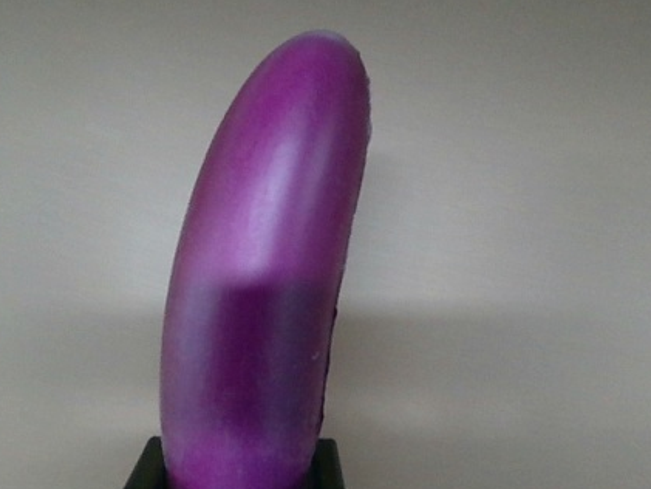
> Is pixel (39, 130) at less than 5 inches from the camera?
no
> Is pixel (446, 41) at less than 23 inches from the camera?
yes
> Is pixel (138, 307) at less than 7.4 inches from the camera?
no
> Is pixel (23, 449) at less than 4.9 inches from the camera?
no
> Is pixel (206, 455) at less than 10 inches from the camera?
yes
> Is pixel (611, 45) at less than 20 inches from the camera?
yes
